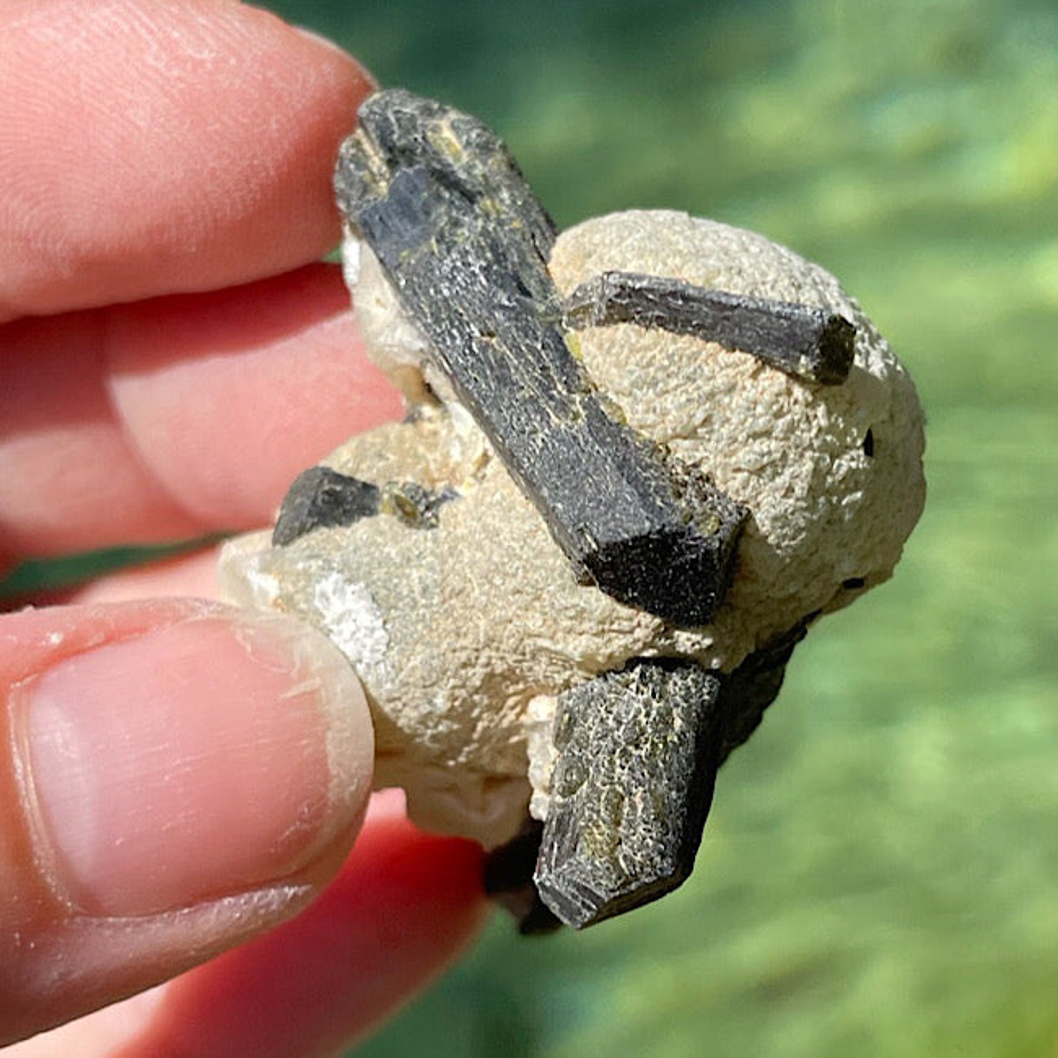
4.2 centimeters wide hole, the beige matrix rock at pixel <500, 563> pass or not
yes

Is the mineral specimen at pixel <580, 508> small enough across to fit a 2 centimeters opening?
no

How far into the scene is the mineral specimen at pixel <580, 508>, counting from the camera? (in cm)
8.9 centimeters

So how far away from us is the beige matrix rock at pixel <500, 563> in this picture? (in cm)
9.3 centimeters

